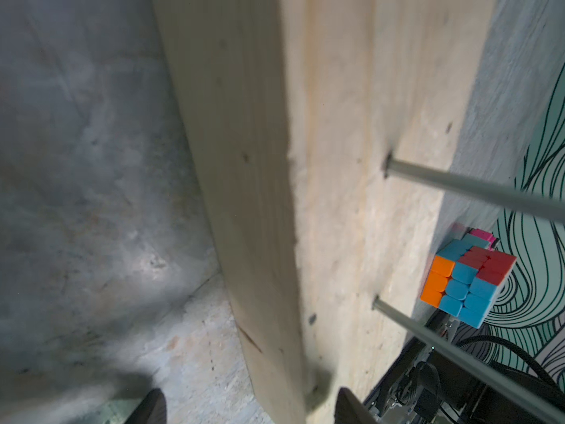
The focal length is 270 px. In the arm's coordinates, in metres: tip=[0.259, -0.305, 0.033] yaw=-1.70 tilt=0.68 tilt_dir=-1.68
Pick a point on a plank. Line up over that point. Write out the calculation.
Plank: at (312, 85)
Where the gripper would land: (215, 357)
Offset right in the picture ≈ -0.003 m
Offset up in the picture ≈ 0.089 m
Picture right, in the arm's axes = (cos(yaw), sin(yaw)) = (cos(-1.70), sin(-1.70)) = (-0.129, -0.992)
Picture up, in the arm's axes = (-sin(yaw), cos(yaw)) = (0.992, -0.129)
Move = offset right × picture right + offset up × picture up = -0.003 × (-0.129, -0.992) + 0.089 × (0.992, -0.129) = (0.089, -0.009) m
Target = tip + move = (0.259, -0.305) + (0.089, -0.009) = (0.348, -0.314) m
Length of the move = √(0.089² + (-0.009)²) = 0.089 m
Lined up to begin with (within 0.02 m)? 0.089 ≥ 0.02, so no
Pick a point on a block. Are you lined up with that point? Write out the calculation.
Block: at (456, 289)
Where the gripper would land: (215, 357)
Offset right in the picture ≈ 0.260 m
Offset up in the picture ≈ -0.070 m (measured parallel to the ground, though from here the point appears above the landing spot)
Picture right, in the arm's axes = (cos(yaw), sin(yaw)) = (cos(-1.70), sin(-1.70)) = (-0.129, -0.992)
Picture up, in the arm's axes = (-sin(yaw), cos(yaw)) = (0.992, -0.129)
Move = offset right × picture right + offset up × picture up = 0.260 × (-0.129, -0.992) + (-0.070) × (0.992, -0.129) = (-0.103, -0.249) m
Target = tip + move = (0.259, -0.305) + (-0.103, -0.249) = (0.156, -0.554) m
Length of the move = √((-0.103)² + (-0.249)²) = 0.269 m
Lined up (within 0.02 m)? 0.269 ≥ 0.02, so no
